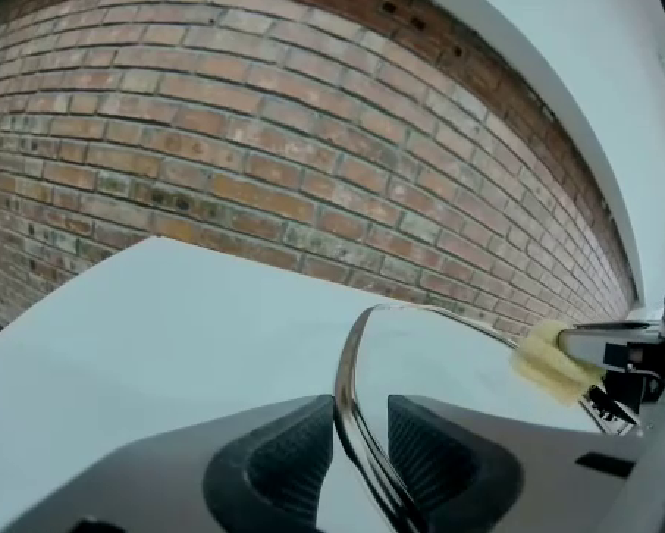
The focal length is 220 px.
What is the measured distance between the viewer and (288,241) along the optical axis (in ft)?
1.608

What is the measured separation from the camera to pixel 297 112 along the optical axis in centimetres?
40.6

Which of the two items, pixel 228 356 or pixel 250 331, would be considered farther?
pixel 250 331

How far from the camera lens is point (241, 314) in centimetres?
23.5

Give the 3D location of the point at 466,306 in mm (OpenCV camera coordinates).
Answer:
(427, 123, 625)

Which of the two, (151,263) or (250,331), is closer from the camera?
(250,331)

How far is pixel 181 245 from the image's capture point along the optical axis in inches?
13.37

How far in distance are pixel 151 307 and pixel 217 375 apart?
0.107 metres

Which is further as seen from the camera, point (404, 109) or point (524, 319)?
point (524, 319)

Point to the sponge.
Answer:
[539,357]

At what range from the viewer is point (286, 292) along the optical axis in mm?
320

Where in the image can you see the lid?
[473, 372]

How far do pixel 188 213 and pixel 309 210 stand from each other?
260mm

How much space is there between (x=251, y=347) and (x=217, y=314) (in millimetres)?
58

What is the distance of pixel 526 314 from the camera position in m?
0.698

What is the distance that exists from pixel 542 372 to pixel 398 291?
420 millimetres

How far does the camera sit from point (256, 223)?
46.9 cm

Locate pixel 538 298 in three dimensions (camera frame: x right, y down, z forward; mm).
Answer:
(837, 116, 679)

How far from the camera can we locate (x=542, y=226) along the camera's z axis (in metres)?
0.569

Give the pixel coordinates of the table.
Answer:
[107,342]
